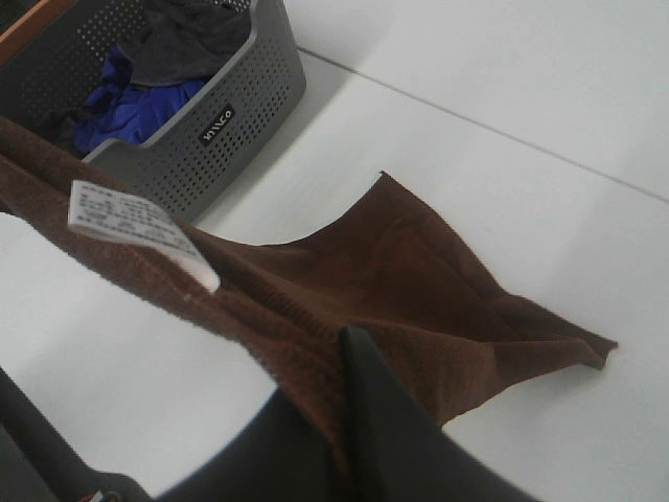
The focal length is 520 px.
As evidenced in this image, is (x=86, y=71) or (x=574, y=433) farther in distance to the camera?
(x=86, y=71)

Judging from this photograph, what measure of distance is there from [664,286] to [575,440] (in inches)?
7.18

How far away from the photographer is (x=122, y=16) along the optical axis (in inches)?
30.14

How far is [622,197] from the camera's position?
582 millimetres

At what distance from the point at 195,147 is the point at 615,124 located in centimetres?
49.5

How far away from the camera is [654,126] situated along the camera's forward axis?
61.4 centimetres

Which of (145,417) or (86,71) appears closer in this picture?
(145,417)

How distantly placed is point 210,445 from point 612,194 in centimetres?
51.2

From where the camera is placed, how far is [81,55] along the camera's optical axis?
749mm

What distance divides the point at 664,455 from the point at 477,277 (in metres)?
0.224

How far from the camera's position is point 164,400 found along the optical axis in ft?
1.900

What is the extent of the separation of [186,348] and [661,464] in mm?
482

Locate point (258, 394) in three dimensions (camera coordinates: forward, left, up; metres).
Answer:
(0.563, 0.081, -0.173)

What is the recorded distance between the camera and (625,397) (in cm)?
49.1

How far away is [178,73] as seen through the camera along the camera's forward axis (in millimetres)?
738

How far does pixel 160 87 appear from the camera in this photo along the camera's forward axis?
737 mm

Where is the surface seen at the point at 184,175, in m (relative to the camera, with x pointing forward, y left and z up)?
(0.622, 0.178, 0.069)

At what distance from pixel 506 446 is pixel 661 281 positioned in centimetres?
23.0

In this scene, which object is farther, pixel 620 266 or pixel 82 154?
pixel 82 154

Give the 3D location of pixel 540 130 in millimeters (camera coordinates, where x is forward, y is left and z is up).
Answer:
(641, -251, 125)

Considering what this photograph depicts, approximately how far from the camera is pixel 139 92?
2.449ft
